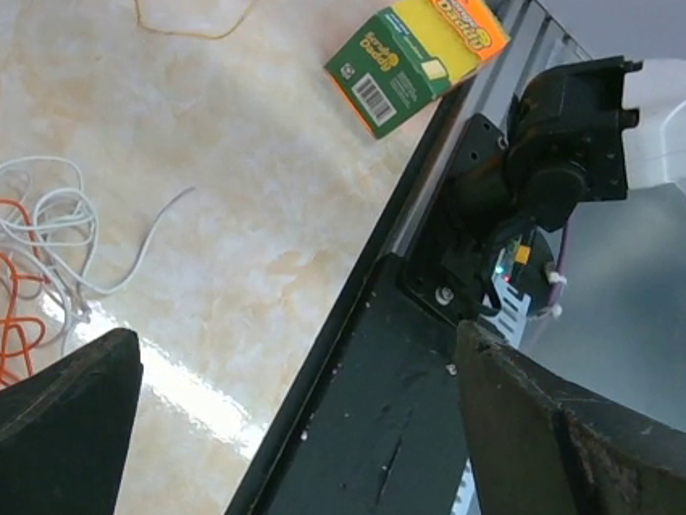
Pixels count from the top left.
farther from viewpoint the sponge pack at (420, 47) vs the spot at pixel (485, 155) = spot at pixel (485, 155)
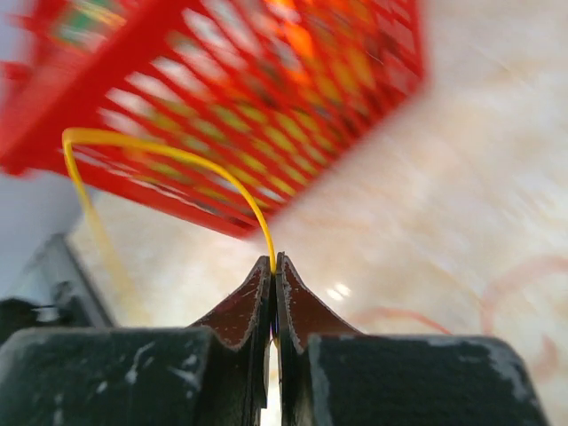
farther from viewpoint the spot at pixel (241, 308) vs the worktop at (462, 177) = worktop at (462, 177)
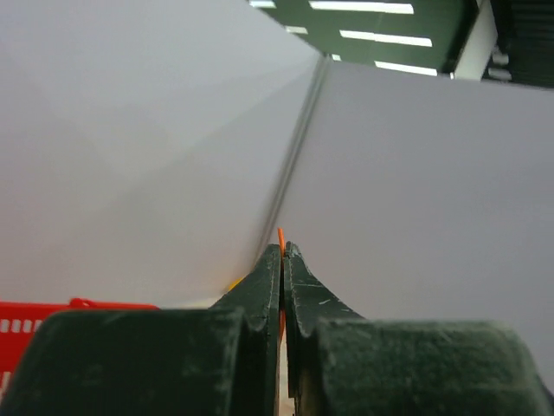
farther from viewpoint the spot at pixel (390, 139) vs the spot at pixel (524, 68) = spot at pixel (524, 68)
